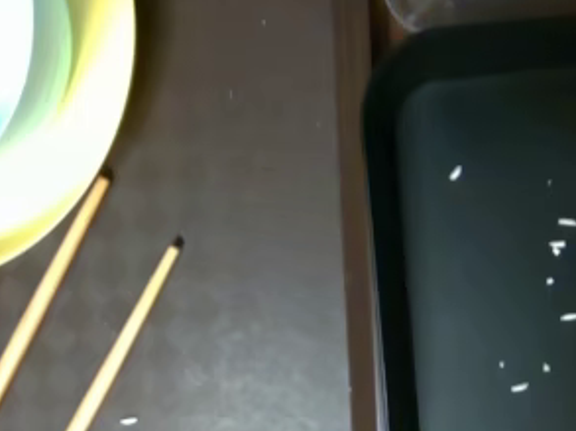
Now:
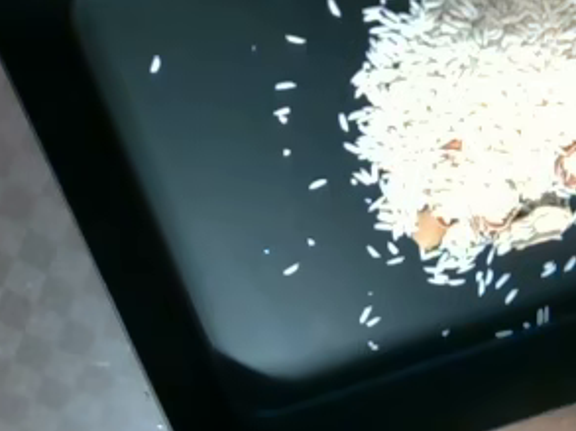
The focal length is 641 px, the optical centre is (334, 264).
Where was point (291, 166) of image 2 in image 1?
[550, 294]
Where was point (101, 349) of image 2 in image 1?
[316, 410]
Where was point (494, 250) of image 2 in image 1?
out of view
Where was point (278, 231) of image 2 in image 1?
[517, 349]
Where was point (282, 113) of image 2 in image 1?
[556, 245]
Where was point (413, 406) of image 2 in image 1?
out of view
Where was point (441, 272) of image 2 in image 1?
out of view
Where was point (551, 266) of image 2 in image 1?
out of view
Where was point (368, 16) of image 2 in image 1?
out of view
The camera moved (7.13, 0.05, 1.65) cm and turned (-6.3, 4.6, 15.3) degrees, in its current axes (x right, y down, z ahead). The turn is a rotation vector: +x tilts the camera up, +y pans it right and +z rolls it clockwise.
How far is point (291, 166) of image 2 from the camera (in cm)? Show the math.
Same point in image 1: (550, 294)
Lens distortion: small
Corrected for the turn = (550, 294) rotated by (6.3, -4.6, -15.3) degrees = (487, 174)
Disparity in x = 487 - 291 = 196 px
Pixels from centre = 487 - 334 = 153 px
Depth = (focal length * move right - pixels from centre * move ahead) / disparity = (641 * 7.13 - 153 * 1.65) / 196 = (4570.33 - 252.45) / 196 = 4317.88 / 196 = 22.0 cm
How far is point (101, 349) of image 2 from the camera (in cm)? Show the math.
Same point in image 1: (316, 410)
Lens distortion: small
Corrected for the turn = (316, 410) rotated by (6.3, -4.6, -15.3) degrees = (295, 345)
Disparity in x = 295 - 101 = 194 px
Pixels from centre = 295 - 334 = -39 px
Depth = (focal length * move right - pixels from centre * move ahead) / disparity = (641 * 7.13 - (-39) * 1.65) / 194 = (4570.33 - (-64.35)) / 194 = 4634.68 / 194 = 23.9 cm
